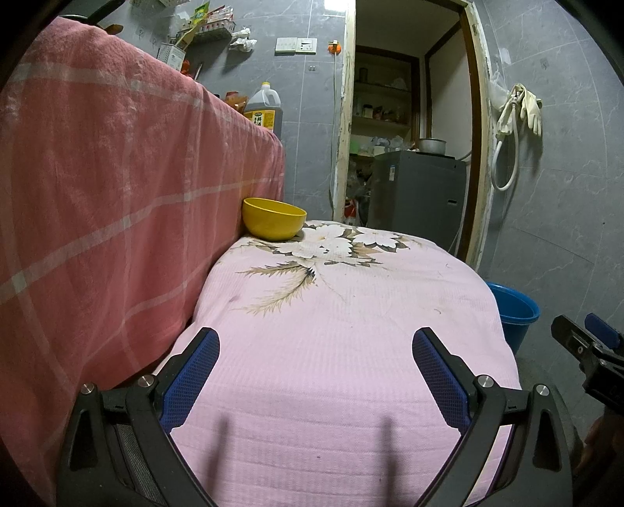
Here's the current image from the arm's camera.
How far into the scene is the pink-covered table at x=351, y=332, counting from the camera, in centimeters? 22.2
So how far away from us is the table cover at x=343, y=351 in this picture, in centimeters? 19.4
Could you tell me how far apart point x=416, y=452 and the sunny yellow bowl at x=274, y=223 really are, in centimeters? 41.3
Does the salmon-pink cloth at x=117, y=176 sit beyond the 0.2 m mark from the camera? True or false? False
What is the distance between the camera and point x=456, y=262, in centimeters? 40.8
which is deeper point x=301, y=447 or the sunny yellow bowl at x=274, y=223 sunny yellow bowl at x=274, y=223
